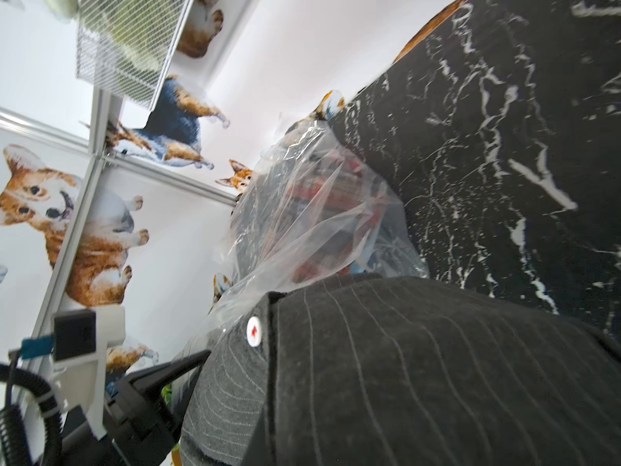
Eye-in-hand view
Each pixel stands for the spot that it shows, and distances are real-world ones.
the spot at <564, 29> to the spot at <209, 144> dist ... 71.1 cm
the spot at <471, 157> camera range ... 34.1 cm
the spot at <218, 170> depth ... 83.3 cm
